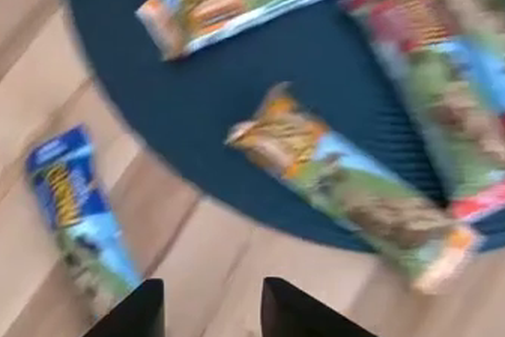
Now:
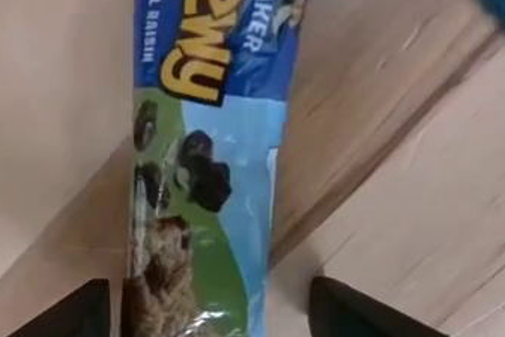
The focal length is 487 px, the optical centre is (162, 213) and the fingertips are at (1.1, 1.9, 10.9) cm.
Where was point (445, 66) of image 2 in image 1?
[184, 208]
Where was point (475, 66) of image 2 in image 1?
[196, 206]
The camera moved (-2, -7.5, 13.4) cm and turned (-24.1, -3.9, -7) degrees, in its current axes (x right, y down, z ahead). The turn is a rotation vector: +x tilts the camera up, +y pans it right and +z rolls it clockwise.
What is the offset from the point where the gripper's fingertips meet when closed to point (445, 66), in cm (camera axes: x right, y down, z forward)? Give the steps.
Match in image 1: (184, 208)
Lens distortion: small
Corrected for the turn = (184, 208) rotated by (24.1, 3.9, 7) degrees = (236, -6)
Parallax in x = 236 - 445 = -209 px
Pixels from centre = 236 - 162 = 74 px
Depth = (focal length * move right - pixels from centre * move ahead) / parallax = (487 * (-2) - 74 * 13.4) / (-209) = (-974 - 991.6) / (-209) = -1965.6 / (-209) = 9.4 cm
Right of the camera = (x - centre x) * depth / focal length = (445 - 162) * 9.4 / 487 = 5.5 cm
Down from the camera = (y - centre y) * depth / focal length = (66 - 213) * 9.4 / 487 = -2.8 cm
From the fingertips = (right, down, depth) - fingertips = (5.5, -2.8, 9.4) - (1.1, 1.9, 10.9) = (4.4, -4.7, -1.5) cm
Between the fingers? no
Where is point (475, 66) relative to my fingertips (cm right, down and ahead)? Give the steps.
Match in image 1: (196, 206)
Lens distortion: small
Corrected for the turn = (196, 206) rotated by (24.1, 3.9, 7) degrees = (249, -7)
Parallax in x = 249 - 475 = -226 px
Pixels from centre = 249 - 162 = 87 px
Depth = (focal length * move right - pixels from centre * move ahead) / parallax = (487 * (-2) - 87 * 13.4) / (-226) = (-974 - 1165.8) / (-226) = -2139.8 / (-226) = 9.5 cm
Right of the camera = (x - centre x) * depth / focal length = (475 - 162) * 9.5 / 487 = 6.1 cm
Down from the camera = (y - centre y) * depth / focal length = (66 - 213) * 9.5 / 487 = -2.9 cm
From the fingertips = (right, down, depth) - fingertips = (6.1, -2.9, 9.5) - (1.1, 1.9, 10.9) = (5.0, -4.8, -1.4) cm
Between the fingers? no
